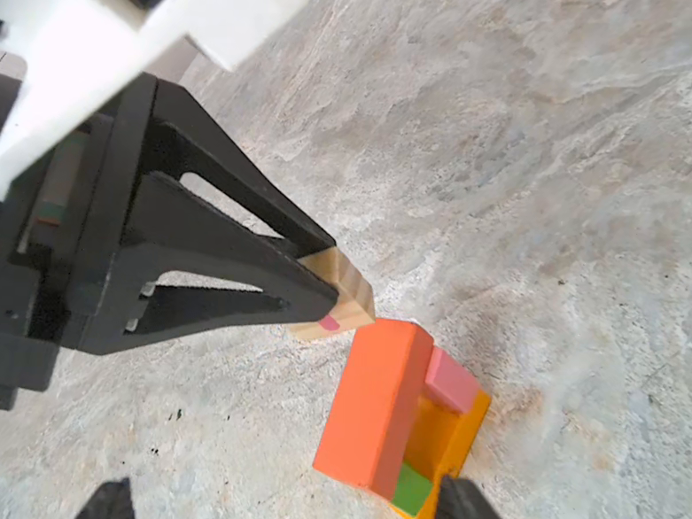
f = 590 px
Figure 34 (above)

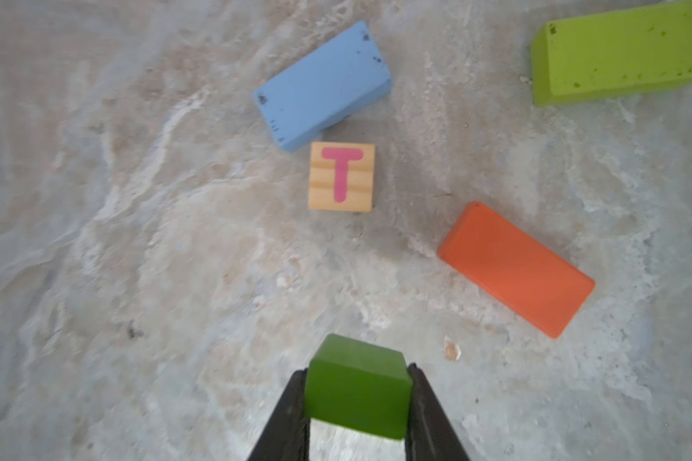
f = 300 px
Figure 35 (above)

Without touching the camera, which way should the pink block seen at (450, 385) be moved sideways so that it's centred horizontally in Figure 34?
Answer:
Left.
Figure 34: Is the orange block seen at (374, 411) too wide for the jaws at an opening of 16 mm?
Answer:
Yes.
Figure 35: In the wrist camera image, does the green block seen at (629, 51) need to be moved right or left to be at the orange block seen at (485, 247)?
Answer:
Left.
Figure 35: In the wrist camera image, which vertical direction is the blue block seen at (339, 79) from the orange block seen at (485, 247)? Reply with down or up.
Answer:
Up.
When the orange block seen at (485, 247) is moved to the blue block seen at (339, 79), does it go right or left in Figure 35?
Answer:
Left.
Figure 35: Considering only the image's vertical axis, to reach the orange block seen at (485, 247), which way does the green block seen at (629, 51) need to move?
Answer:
Down.
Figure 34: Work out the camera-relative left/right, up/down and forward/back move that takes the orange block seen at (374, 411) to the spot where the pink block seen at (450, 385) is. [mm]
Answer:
Right: 33 mm / up: 3 mm / forward: 16 mm.
